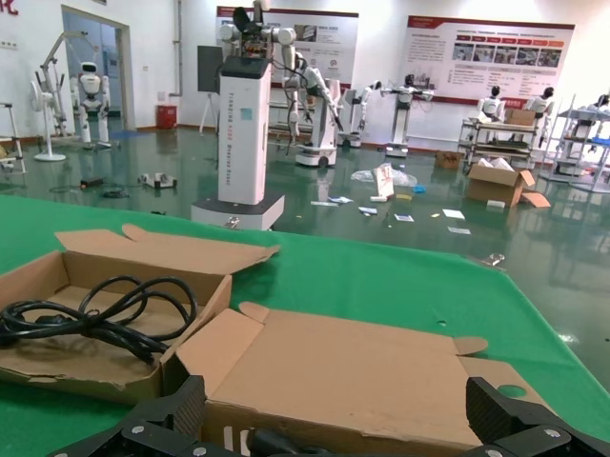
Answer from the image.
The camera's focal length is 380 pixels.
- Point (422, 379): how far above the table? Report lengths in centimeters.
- ~3.1 cm
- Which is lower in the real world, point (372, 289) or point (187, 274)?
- point (372, 289)
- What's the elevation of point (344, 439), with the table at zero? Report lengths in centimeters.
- ~4.6 cm
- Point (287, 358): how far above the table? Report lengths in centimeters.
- ~3.1 cm
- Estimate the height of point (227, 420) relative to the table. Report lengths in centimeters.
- ~4.5 cm
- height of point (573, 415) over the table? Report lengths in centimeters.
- ~0.0 cm
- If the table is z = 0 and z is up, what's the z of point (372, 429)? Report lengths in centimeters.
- ~5.2 cm
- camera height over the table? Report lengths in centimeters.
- ~28.3 cm
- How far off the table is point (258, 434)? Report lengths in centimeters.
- ~5.6 cm
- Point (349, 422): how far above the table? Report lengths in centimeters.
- ~5.1 cm
